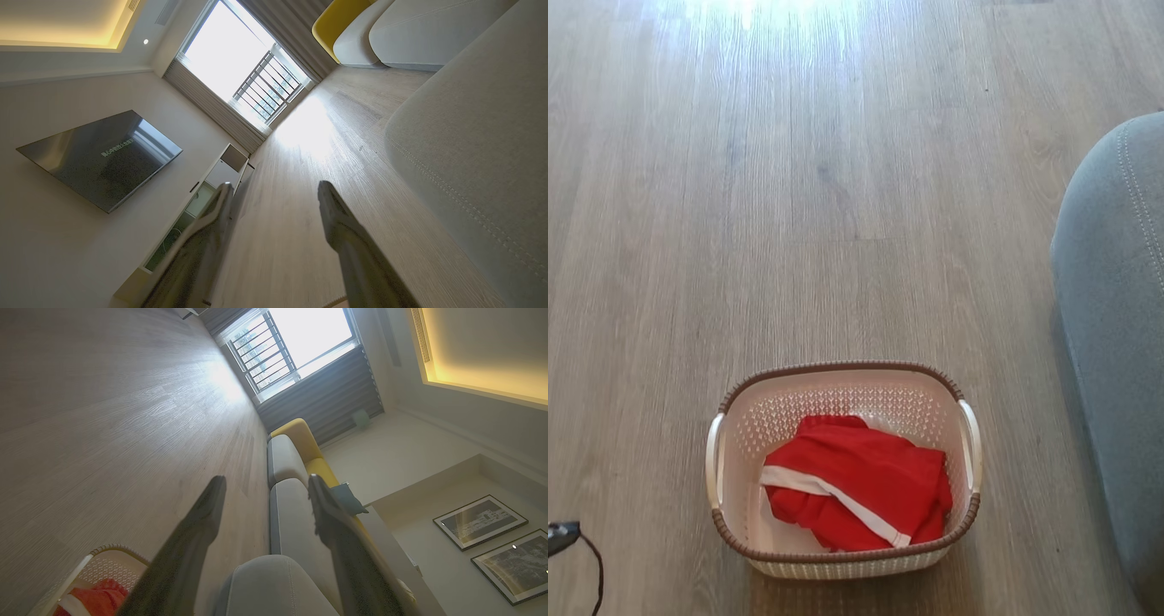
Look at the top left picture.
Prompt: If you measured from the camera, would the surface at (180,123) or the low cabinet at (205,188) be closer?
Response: low cabinet at (205,188)

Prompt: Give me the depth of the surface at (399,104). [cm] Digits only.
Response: 116

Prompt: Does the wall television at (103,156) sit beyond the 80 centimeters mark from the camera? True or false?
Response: True.

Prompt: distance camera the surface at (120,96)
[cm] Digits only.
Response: 243

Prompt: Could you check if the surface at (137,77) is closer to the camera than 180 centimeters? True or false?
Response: False.

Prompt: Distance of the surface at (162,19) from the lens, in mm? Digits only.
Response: 2887

